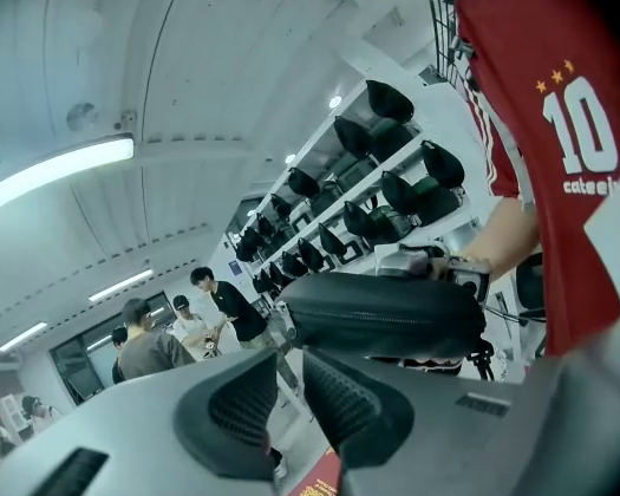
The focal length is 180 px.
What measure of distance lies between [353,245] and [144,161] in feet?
6.225

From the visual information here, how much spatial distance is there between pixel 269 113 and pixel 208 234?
97.81 inches

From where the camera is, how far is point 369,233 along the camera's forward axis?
1.029 metres

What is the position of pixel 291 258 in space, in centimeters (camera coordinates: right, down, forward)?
(-15.6, 8.3, 148.0)

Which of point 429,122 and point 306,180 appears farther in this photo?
point 306,180

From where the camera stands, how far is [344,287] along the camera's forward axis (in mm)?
104

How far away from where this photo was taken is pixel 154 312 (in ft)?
10.588

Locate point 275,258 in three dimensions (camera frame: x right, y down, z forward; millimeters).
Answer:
(-317, 92, 1633)

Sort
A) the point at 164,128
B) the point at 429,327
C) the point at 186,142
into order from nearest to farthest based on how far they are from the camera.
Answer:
1. the point at 429,327
2. the point at 164,128
3. the point at 186,142

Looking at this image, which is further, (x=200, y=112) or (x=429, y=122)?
(x=200, y=112)

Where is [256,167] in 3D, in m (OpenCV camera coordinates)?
(-0.710, -1.132, 2.298)

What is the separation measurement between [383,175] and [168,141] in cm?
186.4

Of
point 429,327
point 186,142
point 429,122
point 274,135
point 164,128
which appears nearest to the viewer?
point 429,327

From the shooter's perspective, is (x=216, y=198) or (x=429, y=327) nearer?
(x=429, y=327)

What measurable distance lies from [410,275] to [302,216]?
4.967ft

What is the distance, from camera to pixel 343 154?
1.484 m

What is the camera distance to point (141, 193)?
148.0 centimetres

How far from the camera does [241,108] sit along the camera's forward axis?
1.518m

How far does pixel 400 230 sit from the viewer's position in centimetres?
111.8

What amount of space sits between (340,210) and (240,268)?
4215 millimetres

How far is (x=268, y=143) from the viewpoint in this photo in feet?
6.536

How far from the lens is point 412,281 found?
105 millimetres

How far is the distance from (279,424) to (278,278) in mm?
1511
